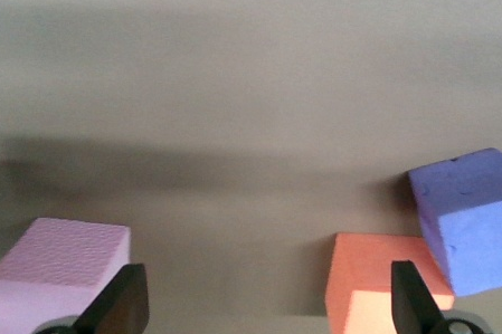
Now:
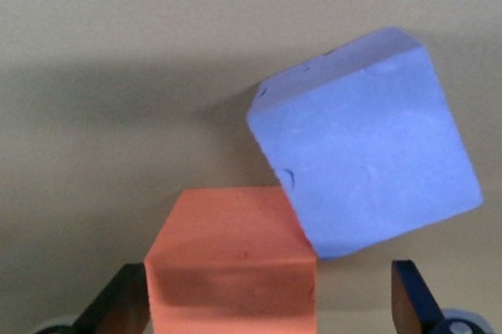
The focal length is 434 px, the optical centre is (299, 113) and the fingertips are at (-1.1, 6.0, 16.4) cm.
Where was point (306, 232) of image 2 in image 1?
[452, 280]
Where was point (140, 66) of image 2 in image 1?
[329, 154]
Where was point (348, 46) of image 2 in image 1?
[471, 160]
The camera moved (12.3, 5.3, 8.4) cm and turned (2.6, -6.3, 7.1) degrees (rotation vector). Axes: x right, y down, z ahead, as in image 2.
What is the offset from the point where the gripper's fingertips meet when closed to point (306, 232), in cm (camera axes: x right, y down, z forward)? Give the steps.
Same point in image 1: (452, 280)
Lens distortion: small
With the camera's turn undone = (452, 280) rotated by (-2.6, 6.3, -7.1) degrees = (534, 287)
Disparity in x = 534 - 306 = 228 px
Pixels from centre = 534 - 299 = 235 px
Depth = (focal length · move right - pixels from centre · move ahead) / disparity = (434 · 12.3 - 235 · 8.4) / 228 = (5338.2 - 1974) / 228 = 3364.2 / 228 = 14.8 cm
Right of the camera = (x - centre x) · depth / focal length = (306 - 299) · 14.8 / 434 = 0.2 cm
Down from the camera = (y - centre y) · depth / focal length = (232 - 113) · 14.8 / 434 = 4.1 cm
Offset = (right, down, depth) - fingertips = (0.2, 4.1, 14.8) - (-1.1, 6.0, 16.4) = (1.3, -1.9, -1.6) cm
Between the fingers? no
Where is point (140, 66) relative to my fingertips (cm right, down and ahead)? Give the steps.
Same point in image 1: (329, 154)
Lens distortion: small
With the camera's turn undone = (329, 154) rotated by (-2.6, 6.3, -7.1) degrees = (384, 168)
Disparity in x = 384 - 140 = 244 px
Pixels from centre = 384 - 299 = 85 px
Depth = (focal length · move right - pixels from centre · move ahead) / disparity = (434 · 12.3 - 85 · 8.4) / 244 = (5338.2 - 714) / 244 = 4624.2 / 244 = 19.0 cm
Right of the camera = (x - centre x) · depth / focal length = (140 - 299) · 19.0 / 434 = -7.0 cm
Down from the camera = (y - centre y) · depth / focal length = (66 - 113) · 19.0 / 434 = -2.1 cm
Offset = (right, down, depth) - fingertips = (-7.0, -2.1, 19.0) - (-1.1, 6.0, 16.4) = (-5.9, -8.1, 2.6) cm
Between the fingers? no
